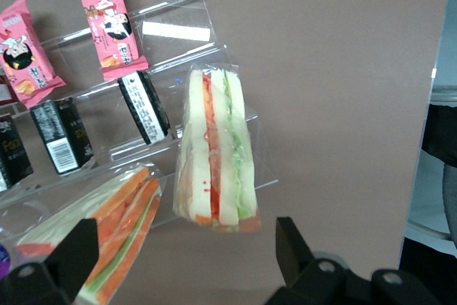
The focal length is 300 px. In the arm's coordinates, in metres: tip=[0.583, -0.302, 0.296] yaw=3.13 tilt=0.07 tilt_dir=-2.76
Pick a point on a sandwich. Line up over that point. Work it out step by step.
Sandwich: at (216, 151)
Spot straight below the gripper: (189, 185)
Error right in the image ≈ 0.021 m
Error up in the image ≈ 0.018 m
Image right, in the arm's axes = (cos(yaw), sin(yaw)) = (cos(3.13), sin(3.13)) = (-1.000, 0.012)
Image up, in the arm's axes = (-sin(yaw), cos(yaw)) = (-0.012, -1.000)
Move = error right × image right + error up × image up = 0.021 × (-1.000, 0.012) + 0.018 × (-0.012, -1.000) = (-0.021, -0.018) m
Target = tip + move = (0.583, -0.302) + (-0.021, -0.018) = (0.562, -0.320) m
Length of the move = √((-0.021)² + (-0.018)²) = 0.028 m
Lined up before the move (within 0.02 m)? 0.028 ≥ 0.02, so no
